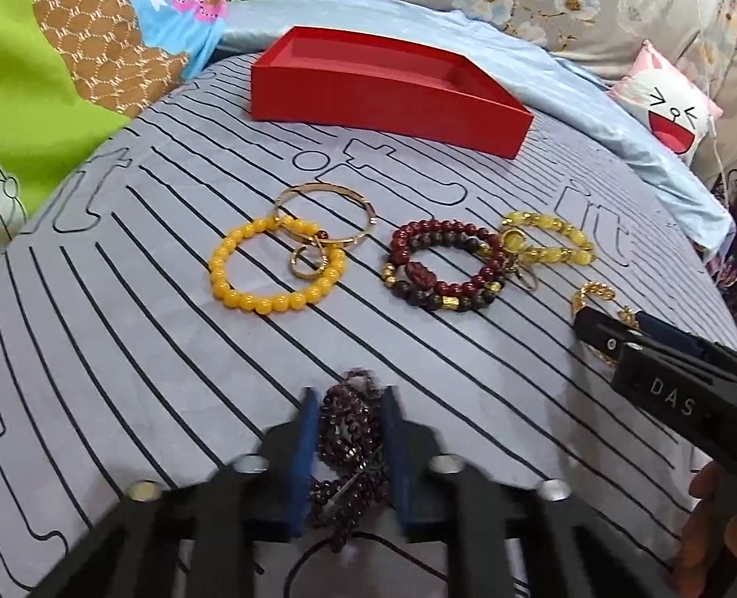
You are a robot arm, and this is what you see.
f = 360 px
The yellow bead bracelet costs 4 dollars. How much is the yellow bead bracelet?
4 dollars
Give the depth of the striped bedsheet near (x=145, y=345) relative to the camera. (Unit: centimetres) Tell me briefly.
I'd estimate 12.5 cm.
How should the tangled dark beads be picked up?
Grip the bunch gently and lift it slowly so the strands don't snag or break.
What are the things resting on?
They are on a grey cloth printed with black lines.
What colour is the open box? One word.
Red
Is distance camera to the spot at pixel (x=307, y=320) smaller than 8.6 cm?
no
